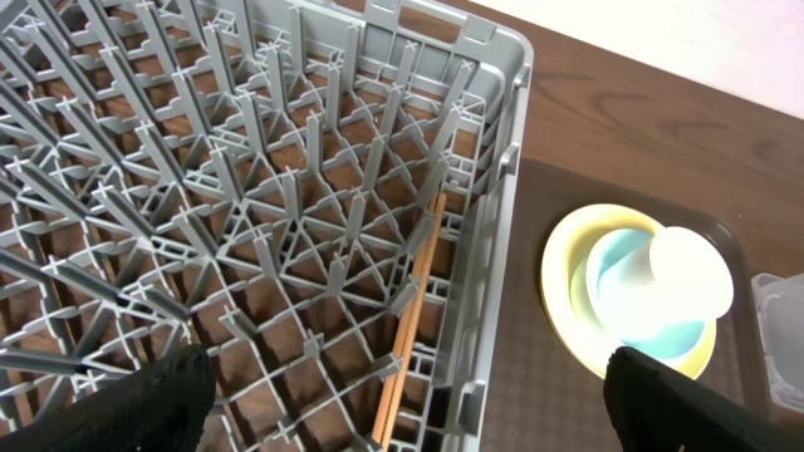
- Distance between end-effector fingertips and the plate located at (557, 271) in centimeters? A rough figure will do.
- About 33 cm
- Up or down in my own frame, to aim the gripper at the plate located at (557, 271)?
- Down
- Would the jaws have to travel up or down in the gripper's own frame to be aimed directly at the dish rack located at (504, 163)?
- Down
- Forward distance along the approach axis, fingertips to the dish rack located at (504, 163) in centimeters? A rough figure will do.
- About 26 cm
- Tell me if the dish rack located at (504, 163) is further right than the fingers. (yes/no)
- Yes
